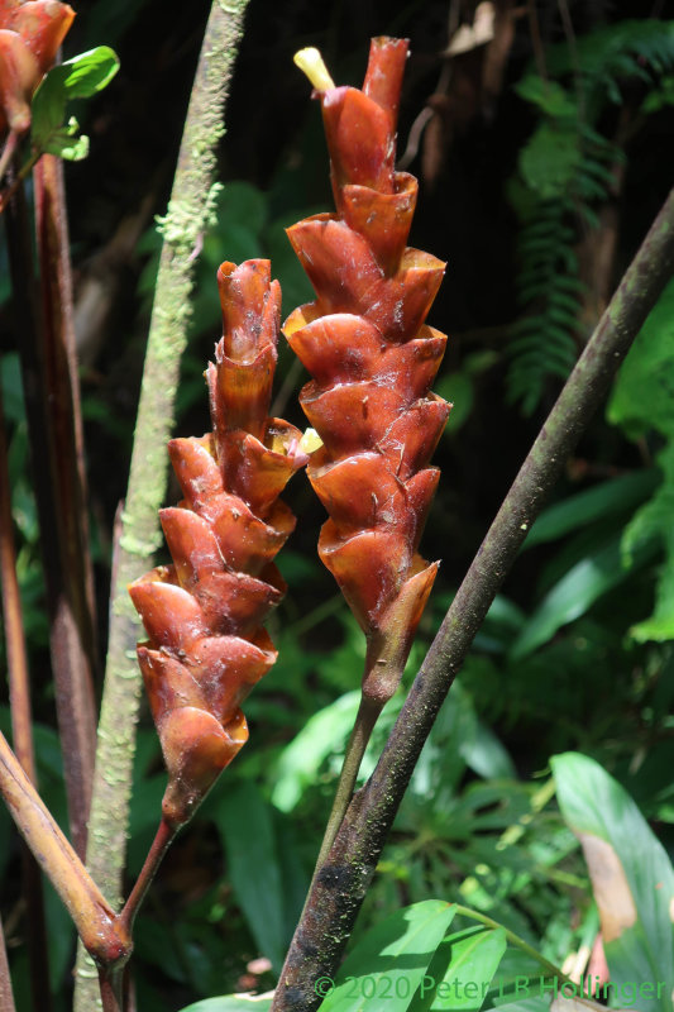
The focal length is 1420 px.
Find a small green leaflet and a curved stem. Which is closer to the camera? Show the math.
Small green leaflet: at (58, 99), depth: about 50.7 cm
Curved stem: at (349, 772), depth: about 44.2 cm
Compare the depths: 44.2 < 50.7
Closer to the camera: curved stem
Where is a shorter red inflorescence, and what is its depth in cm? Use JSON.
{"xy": [220, 549], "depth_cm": 43.1}
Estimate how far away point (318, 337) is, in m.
0.420
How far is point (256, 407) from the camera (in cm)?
42.9
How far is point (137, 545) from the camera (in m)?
0.489
